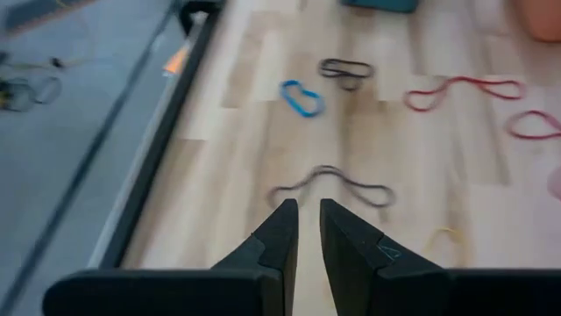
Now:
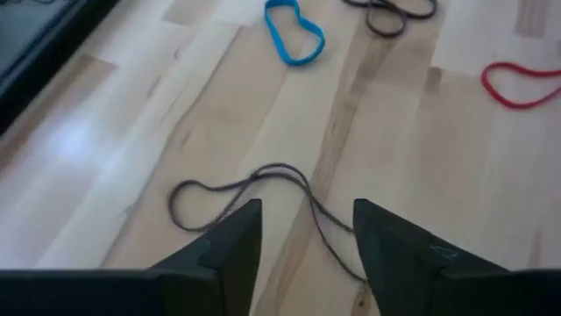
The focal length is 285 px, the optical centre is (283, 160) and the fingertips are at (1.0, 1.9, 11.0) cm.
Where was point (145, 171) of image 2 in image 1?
[248, 191]
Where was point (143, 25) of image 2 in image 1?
[209, 114]
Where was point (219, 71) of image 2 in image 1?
[268, 129]
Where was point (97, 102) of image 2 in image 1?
[199, 164]
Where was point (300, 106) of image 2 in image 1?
[320, 136]
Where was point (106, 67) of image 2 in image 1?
[196, 143]
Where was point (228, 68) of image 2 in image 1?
[272, 126]
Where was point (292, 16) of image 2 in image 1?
[298, 89]
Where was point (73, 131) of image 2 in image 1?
[192, 184]
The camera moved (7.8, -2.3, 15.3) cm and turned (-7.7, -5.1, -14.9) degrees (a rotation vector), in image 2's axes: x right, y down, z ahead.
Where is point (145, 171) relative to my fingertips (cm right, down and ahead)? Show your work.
In image 1: (248, 191)
Lens distortion: small
With the camera's turn undone = (248, 191) rotated by (7.7, 5.1, 14.9) degrees = (272, 146)
Parallax in x = 272 − 145 = 127 px
Pixels from centre = 272 − 283 = -11 px
Depth = (focal length × move right − pixels from centre × move ahead) / parallax = (285 × 7.8 − (-11) × 15.3) / 127 = (2223 − (-168.3)) / 127 = 2391.3 / 127 = 18.8 cm
Right of the camera = (x − centre x) × depth / focal length = (145 − 283) × 18.8 / 285 = -9.1 cm
Down from the camera = (y − centre y) × depth / focal length = (171 − 160) × 18.8 / 285 = 0.7 cm
Offset = (right, down, depth) − fingertips = (-9.1, 0.7, 18.8) − (1.0, 1.9, 11.0) = (-10.1, -1.2, 7.8) cm
Would closing now pinch that exact spot? no
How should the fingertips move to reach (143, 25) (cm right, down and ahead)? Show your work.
In image 1: (209, 114)
Lens distortion: small
With the camera's turn undone = (209, 114) rotated by (7.7, 5.1, 14.9) degrees = (253, 60)
Parallax in x = 253 − 143 = 110 px
Pixels from centre = 253 − 283 = -30 px
Depth = (focal length × move right − pixels from centre × move ahead) / parallax = (285 × 7.8 − (-30) × 15.3) / 110 = (2223 − (-459)) / 110 = 2682 / 110 = 24.4 cm
Right of the camera ≈ -12.1 cm
Down from the camera ≈ -11.7 cm
Offset = (right, down, depth) − fingertips = (-12.1, -11.7, 24.4) − (1.0, 1.9, 11.0) = (-13.1, -13.6, 13.4) cm
Would closing now pinch that exact spot? no
